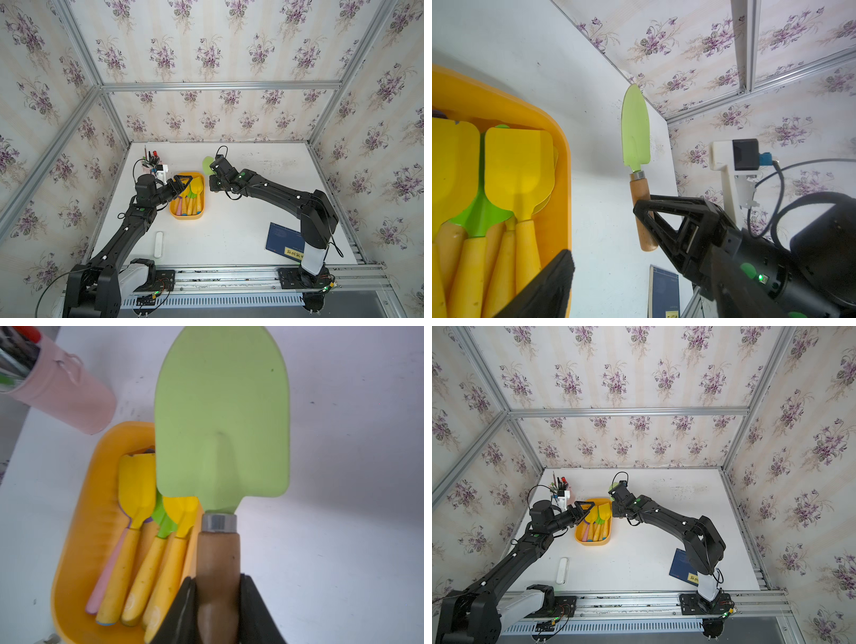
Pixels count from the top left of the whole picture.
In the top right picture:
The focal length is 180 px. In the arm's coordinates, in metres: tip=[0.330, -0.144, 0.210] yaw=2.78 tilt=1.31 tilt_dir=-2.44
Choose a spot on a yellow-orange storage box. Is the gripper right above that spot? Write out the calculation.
Yellow-orange storage box: at (559, 132)
Going straight down, the gripper lands at: (481, 263)
Offset right in the picture ~ 0.011 m
Offset up in the picture ~ 0.140 m
Picture right, in the arm's axes = (cos(yaw), sin(yaw)) = (cos(2.78), sin(2.78)) = (-0.935, 0.354)
Picture up, in the arm's axes = (-sin(yaw), cos(yaw)) = (-0.354, -0.935)
Move = offset right * picture right + offset up * picture up = 0.011 * (-0.935, 0.354) + 0.140 * (-0.354, -0.935) = (-0.060, -0.127) m
Target = tip + move = (0.330, -0.144) + (-0.060, -0.127) = (0.270, -0.271) m
Length of the move = sqrt((-0.060)**2 + (-0.127)**2) = 0.140 m
Lined up (within 0.02 m)? 0.140 >= 0.02, so no
